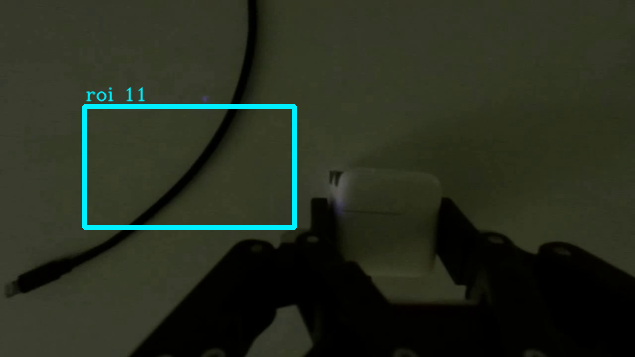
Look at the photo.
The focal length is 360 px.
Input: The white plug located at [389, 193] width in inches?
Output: 1.6 inches.
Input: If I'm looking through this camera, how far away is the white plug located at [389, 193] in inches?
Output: 5.6 inches.
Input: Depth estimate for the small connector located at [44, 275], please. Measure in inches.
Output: 6.5 inches.
